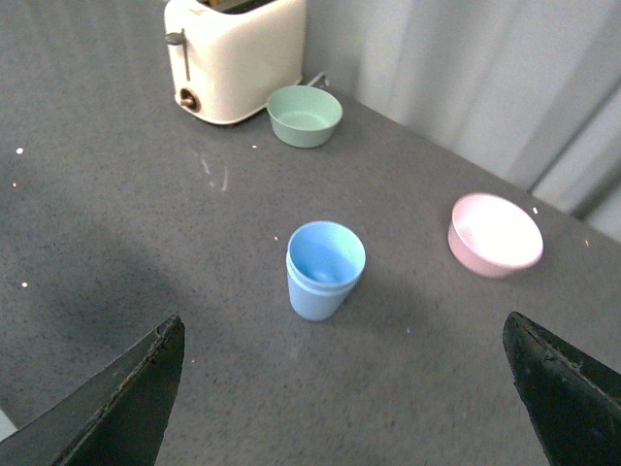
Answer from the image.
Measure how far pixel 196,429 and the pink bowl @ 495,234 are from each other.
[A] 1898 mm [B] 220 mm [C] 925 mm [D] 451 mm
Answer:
[D]
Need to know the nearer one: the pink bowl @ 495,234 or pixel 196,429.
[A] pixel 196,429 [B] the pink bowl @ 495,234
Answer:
[A]
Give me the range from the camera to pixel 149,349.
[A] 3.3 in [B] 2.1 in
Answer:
[A]
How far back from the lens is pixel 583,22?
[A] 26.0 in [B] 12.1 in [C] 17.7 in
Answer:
[C]
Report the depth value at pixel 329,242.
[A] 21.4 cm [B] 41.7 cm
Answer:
[B]
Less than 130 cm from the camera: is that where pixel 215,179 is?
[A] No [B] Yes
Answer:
[B]
